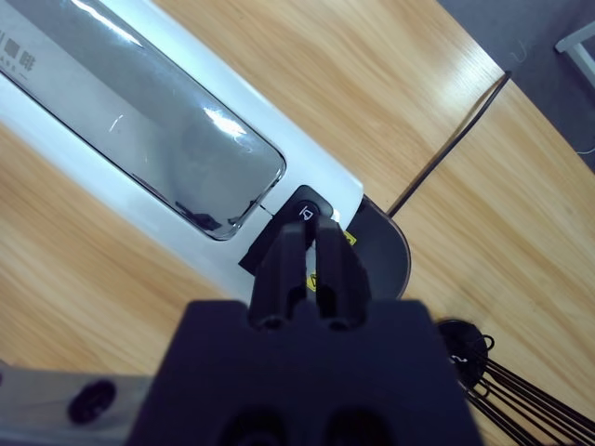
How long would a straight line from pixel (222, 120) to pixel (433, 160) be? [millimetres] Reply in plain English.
Approximately 323mm.
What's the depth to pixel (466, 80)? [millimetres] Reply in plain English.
Its depth is about 365mm.
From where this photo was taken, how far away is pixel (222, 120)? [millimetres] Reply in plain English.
Roughly 121mm.
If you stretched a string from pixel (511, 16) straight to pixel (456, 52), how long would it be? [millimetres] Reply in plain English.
It comes to 1314mm.
